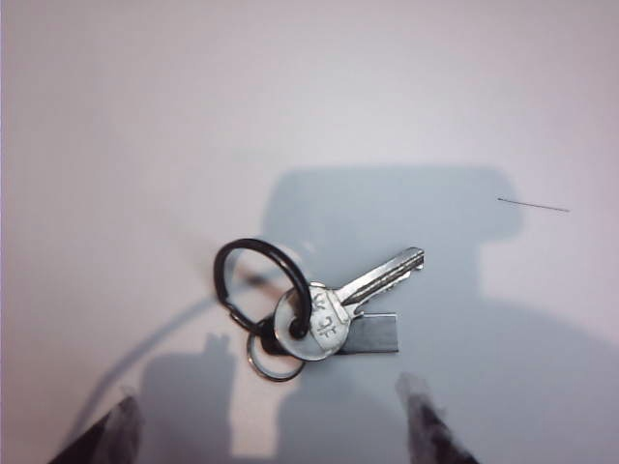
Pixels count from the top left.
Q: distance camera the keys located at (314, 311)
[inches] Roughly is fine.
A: 5 in
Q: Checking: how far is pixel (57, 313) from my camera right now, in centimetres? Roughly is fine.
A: 15 cm
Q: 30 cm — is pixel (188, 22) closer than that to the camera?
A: Yes
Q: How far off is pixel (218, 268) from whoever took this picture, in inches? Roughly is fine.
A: 6 in
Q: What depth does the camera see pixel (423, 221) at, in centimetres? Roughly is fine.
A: 15 cm
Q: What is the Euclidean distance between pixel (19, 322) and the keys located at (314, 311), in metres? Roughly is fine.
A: 0.11 m
